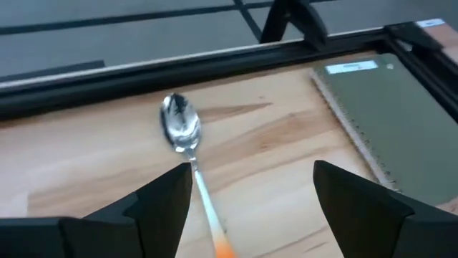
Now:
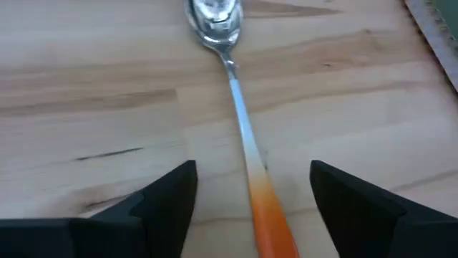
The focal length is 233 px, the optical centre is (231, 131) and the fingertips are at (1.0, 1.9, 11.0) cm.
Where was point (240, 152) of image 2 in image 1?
[206, 223]
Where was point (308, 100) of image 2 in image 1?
[252, 176]
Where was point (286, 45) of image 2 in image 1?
[234, 137]
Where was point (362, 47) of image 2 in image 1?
[289, 128]
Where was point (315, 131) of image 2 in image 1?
[259, 198]
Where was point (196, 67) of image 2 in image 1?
[171, 166]
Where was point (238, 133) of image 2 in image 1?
[204, 210]
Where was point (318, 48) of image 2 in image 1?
[257, 135]
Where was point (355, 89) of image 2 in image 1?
[285, 160]
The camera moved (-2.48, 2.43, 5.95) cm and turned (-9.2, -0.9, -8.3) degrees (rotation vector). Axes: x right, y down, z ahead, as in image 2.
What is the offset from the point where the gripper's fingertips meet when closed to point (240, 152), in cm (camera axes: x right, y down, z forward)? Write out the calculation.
Same point in image 1: (206, 223)
Lens distortion: small
Corrected for the turn = (206, 223) rotated by (9.2, 0.9, 8.3) degrees = (201, 178)
Disparity in x = 201 − 240 = -39 px
Pixels from centre = 201 − 231 = -30 px
Depth = (focal length × move right − pixels from centre × move ahead) / disparity = (233 × (-2.48) − (-30) × 5.95) / (-39) = (-577.84 − (-178.5)) / (-39) = -399.34 / (-39) = 10.2 cm
Right of the camera = (x − centre x) × depth / focal length = (240 − 231) × 10.2 / 233 = 0.4 cm
Down from the camera = (y − centre y) × depth / focal length = (152 − 131) × 10.2 / 233 = 0.9 cm
Offset = (right, down, depth) − fingertips = (0.4, 0.9, 10.2) − (1.0, 1.9, 11.0) = (-0.6, -1.0, -0.8) cm
Between the fingers? maybe
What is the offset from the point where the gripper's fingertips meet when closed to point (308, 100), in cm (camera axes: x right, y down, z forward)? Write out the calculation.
Same point in image 1: (252, 176)
Lens distortion: small
Corrected for the turn = (252, 176) rotated by (9.2, 0.9, 8.3) degrees = (251, 141)
Disparity in x = 251 − 308 = -57 px
Pixels from centre = 251 − 231 = 20 px
Depth = (focal length × move right − pixels from centre × move ahead) / disparity = (233 × (-2.48) − 20 × 5.95) / (-57) = (-577.84 − 119) / (-57) = -696.84 / (-57) = 12.2 cm
Right of the camera = (x − centre x) × depth / focal length = (308 − 231) × 12.2 / 233 = 4.0 cm
Down from the camera = (y − centre y) × depth / focal length = (100 − 131) × 12.2 / 233 = -1.6 cm
Offset = (right, down, depth) − fingertips = (4.0, -1.6, 12.2) − (1.0, 1.9, 11.0) = (3.0, -3.5, 1.2) cm
Between the fingers? no
